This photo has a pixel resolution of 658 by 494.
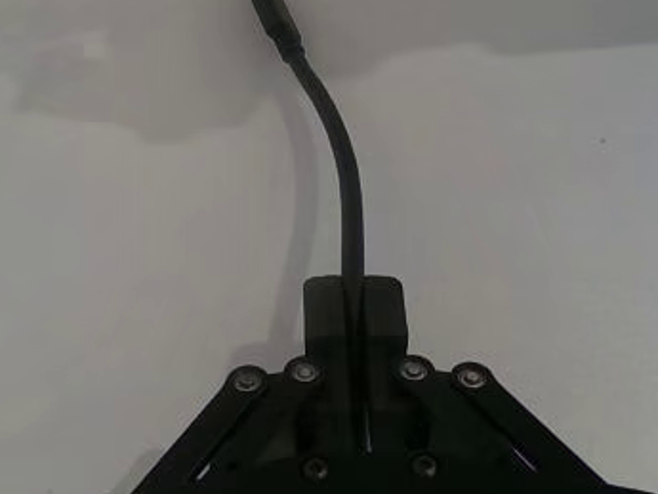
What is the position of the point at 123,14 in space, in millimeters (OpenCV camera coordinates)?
(-77, -87, 279)

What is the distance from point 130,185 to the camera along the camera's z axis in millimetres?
245

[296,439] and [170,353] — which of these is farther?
[170,353]

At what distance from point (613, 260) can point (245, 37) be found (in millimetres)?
148

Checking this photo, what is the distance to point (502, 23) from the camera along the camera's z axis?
266mm

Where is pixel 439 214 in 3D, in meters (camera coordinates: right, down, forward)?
(0.034, -0.010, 0.231)

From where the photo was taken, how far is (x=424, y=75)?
0.26 m

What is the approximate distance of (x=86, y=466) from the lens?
0.661ft

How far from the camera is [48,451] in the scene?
20.4 centimetres

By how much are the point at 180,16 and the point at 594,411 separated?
0.645ft

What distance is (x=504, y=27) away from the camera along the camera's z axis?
265 mm

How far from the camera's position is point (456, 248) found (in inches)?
8.86

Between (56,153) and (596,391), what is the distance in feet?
0.61

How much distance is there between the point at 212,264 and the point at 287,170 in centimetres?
4.0

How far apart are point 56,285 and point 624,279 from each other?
17.1cm

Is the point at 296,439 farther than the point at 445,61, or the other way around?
the point at 445,61

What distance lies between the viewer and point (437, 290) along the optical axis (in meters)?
0.22

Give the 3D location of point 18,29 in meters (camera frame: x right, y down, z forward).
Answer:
(-0.116, -0.081, 0.279)

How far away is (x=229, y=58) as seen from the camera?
0.878 ft

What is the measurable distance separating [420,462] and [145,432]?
109mm

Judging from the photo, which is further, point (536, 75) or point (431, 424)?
point (536, 75)
